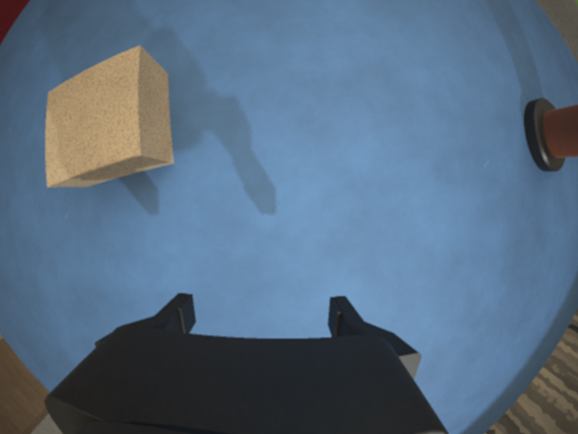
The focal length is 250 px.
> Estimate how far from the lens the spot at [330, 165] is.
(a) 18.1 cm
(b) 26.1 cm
a
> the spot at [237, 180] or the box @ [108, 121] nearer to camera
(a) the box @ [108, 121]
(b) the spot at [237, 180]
a
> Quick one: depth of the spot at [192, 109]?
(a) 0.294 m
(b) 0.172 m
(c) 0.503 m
b
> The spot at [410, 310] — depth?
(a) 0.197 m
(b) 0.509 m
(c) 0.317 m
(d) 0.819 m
a
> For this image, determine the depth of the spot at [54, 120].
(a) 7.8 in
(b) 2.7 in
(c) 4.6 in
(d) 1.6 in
c
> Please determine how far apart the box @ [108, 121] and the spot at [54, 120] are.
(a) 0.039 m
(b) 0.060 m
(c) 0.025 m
b
